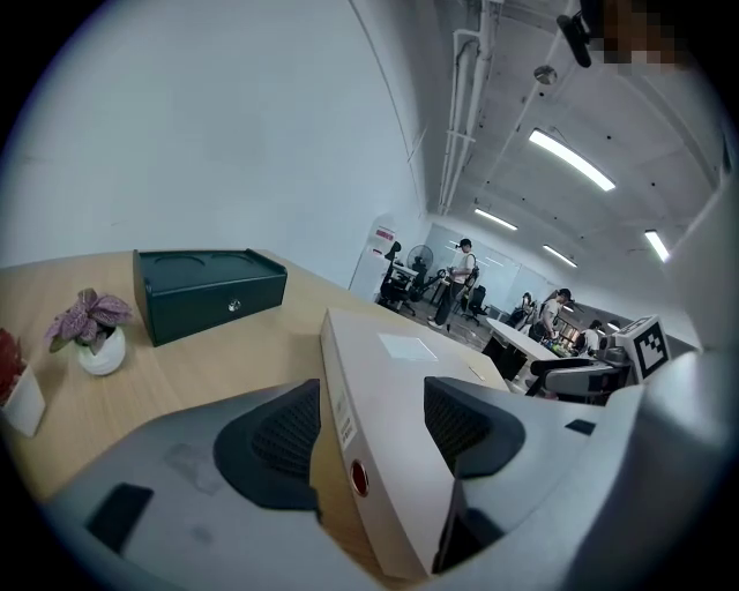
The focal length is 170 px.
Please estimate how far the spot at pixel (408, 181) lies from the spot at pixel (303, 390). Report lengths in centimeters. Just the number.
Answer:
269
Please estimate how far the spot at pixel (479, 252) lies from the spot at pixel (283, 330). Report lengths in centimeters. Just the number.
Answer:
532
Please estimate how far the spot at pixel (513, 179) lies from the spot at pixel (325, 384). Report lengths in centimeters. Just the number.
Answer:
498
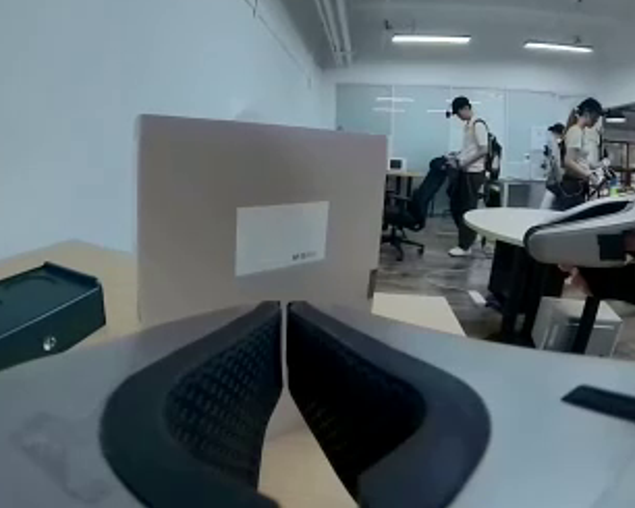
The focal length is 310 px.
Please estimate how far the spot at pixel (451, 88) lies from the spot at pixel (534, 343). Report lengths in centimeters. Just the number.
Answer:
420
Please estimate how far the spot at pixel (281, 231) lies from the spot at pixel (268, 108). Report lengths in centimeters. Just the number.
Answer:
249
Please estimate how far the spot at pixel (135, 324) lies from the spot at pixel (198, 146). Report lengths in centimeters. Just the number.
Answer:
41
